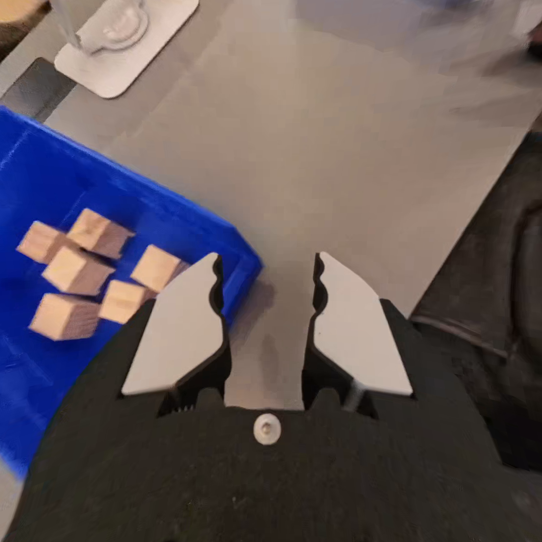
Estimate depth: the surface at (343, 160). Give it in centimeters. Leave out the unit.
26.8
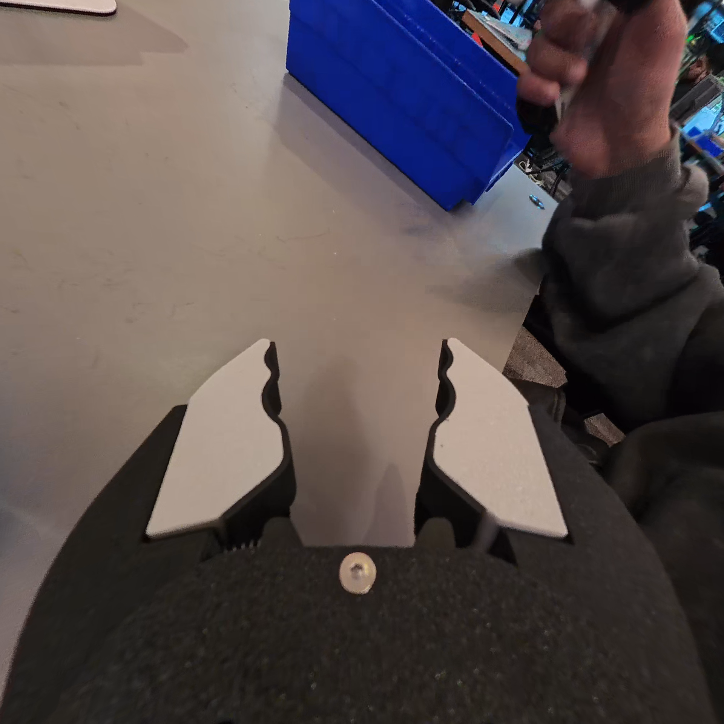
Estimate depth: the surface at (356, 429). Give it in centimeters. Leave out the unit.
19.2
